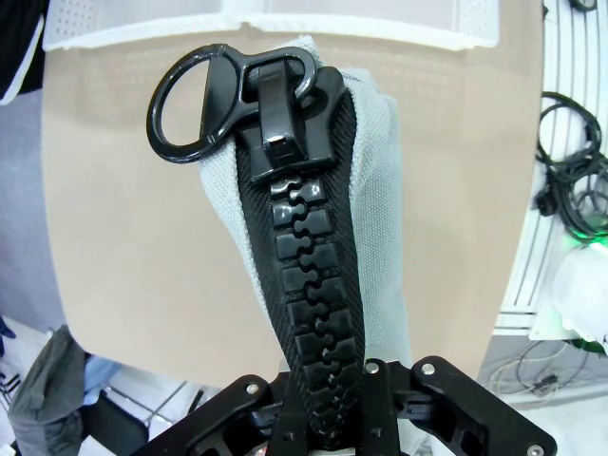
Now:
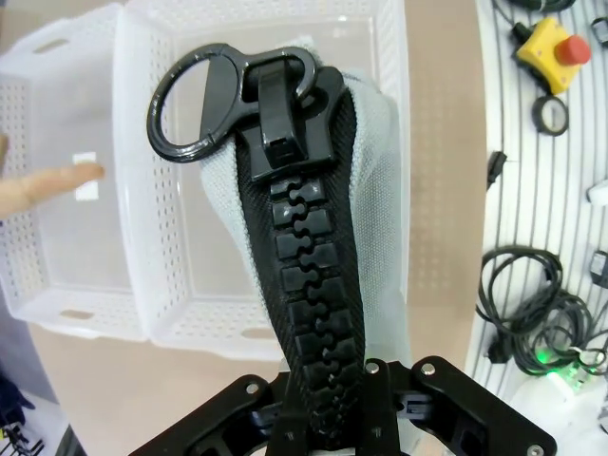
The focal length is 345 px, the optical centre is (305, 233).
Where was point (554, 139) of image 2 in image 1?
[583, 17]
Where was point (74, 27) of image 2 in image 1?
out of view
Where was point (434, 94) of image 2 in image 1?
out of view
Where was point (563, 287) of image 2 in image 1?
[601, 153]
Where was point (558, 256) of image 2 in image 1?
[594, 119]
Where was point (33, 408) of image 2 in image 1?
[14, 336]
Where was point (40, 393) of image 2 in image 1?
[22, 319]
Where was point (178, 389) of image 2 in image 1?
hidden
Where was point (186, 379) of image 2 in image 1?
hidden
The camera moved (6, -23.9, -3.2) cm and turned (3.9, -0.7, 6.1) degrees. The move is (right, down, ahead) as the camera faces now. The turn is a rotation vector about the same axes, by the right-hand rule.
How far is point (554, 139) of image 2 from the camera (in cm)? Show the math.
Same point in image 1: (583, 17)
Lens distortion: too large to triangulate
Depth by eye: about 39.2 cm
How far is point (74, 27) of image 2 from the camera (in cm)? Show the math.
Same point in image 1: out of view, so can't triangulate
Depth by eye: about 21.5 cm
